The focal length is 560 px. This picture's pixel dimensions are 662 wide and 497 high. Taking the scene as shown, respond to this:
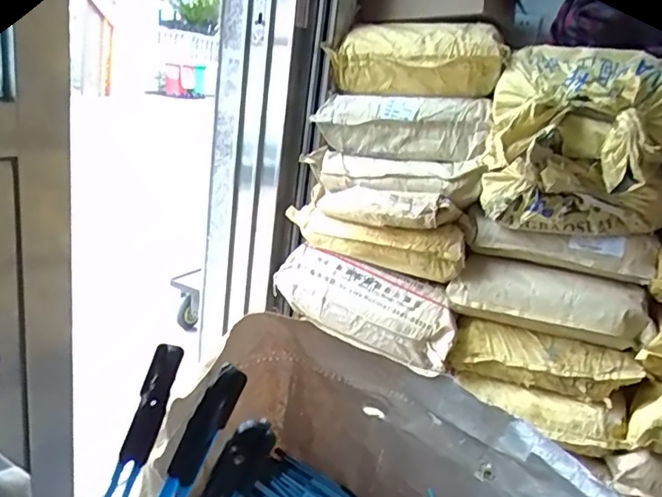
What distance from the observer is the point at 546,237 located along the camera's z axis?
3.817 ft

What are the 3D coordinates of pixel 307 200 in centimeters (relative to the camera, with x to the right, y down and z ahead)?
(-5.7, -11.7, 137.1)

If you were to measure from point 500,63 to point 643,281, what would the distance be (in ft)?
1.705

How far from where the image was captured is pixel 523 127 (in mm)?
1113

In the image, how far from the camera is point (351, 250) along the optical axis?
1.328 metres

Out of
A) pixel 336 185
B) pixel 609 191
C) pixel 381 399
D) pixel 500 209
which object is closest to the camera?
pixel 381 399

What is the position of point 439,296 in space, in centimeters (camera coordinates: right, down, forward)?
(24.8, 10.9, 127.4)

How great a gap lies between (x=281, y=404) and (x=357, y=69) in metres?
0.838

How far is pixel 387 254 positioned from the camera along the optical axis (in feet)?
4.133

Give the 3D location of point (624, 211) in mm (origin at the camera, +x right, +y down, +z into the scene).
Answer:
(585, -74, 1108)

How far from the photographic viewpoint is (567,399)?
3.939 feet

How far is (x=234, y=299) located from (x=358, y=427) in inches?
35.64

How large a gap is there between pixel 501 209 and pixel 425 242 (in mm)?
172

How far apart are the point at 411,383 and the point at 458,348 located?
732 millimetres

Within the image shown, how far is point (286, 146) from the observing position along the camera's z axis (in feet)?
4.455

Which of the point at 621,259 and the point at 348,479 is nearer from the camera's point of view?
the point at 348,479

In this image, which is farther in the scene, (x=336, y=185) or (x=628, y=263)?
(x=336, y=185)

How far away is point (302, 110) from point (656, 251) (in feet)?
2.661

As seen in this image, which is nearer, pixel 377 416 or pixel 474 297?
pixel 377 416

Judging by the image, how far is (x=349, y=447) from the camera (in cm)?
66.4

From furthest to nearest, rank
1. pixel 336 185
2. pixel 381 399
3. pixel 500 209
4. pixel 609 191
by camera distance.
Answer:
1. pixel 336 185
2. pixel 500 209
3. pixel 609 191
4. pixel 381 399

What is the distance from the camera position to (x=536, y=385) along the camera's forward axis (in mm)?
1228

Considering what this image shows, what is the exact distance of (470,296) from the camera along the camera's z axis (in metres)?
1.221
